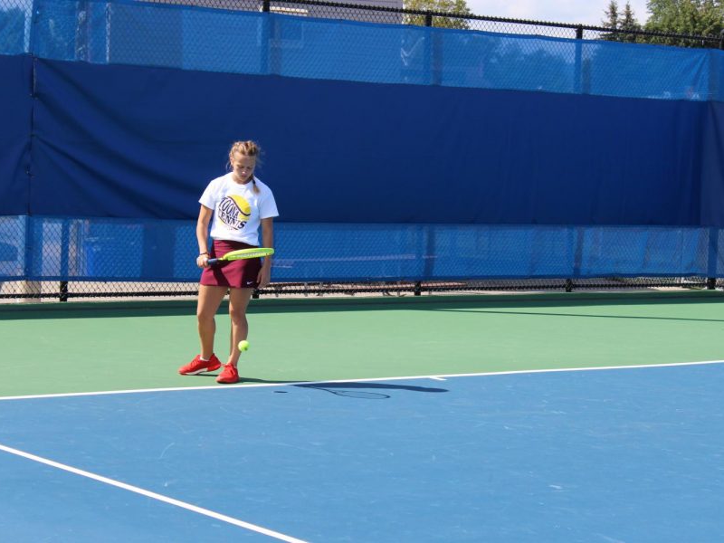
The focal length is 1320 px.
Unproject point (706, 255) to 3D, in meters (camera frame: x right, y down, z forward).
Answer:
(4.42, -0.20, 16.88)

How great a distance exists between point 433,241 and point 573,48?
298 centimetres

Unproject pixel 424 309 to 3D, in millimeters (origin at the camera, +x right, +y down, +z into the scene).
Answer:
(690, 412, 14448)

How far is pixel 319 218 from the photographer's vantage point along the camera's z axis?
1443cm

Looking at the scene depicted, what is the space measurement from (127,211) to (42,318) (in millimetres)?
1528

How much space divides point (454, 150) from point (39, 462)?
9.35m

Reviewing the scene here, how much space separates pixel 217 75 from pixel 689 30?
63.5m

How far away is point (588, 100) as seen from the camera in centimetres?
1587

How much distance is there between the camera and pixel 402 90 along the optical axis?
48.5 feet

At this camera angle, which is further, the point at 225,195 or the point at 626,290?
the point at 626,290

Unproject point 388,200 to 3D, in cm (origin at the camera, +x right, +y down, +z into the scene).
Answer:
(30, -80, 1480)

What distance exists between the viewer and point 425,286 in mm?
15666

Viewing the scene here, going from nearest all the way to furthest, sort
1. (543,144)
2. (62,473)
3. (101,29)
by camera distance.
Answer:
(62,473)
(101,29)
(543,144)

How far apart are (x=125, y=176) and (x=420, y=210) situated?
342cm

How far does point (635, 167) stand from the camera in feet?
53.4

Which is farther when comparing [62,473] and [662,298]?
[662,298]

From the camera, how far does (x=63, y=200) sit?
13.2 m

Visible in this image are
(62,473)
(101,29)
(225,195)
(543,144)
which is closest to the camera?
(62,473)

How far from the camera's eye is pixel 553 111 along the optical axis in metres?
15.7

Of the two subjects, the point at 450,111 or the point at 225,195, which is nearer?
the point at 225,195

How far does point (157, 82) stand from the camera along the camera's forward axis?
1357 cm

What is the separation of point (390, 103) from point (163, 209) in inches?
113

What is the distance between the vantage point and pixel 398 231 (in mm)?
14880
